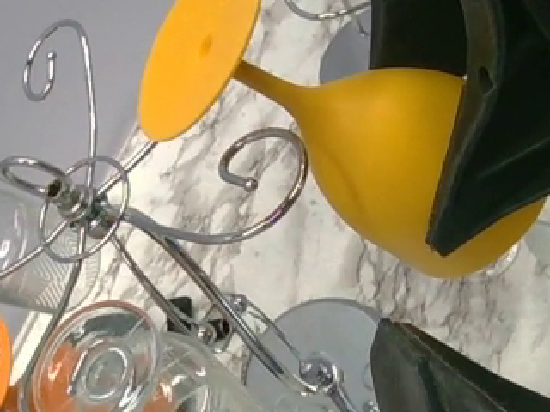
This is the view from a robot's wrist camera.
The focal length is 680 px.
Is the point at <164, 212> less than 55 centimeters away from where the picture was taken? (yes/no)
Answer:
no
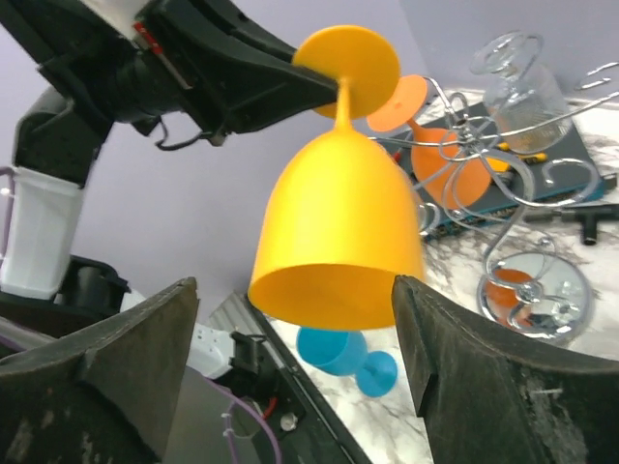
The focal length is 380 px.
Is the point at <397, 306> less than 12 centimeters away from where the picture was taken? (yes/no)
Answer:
no
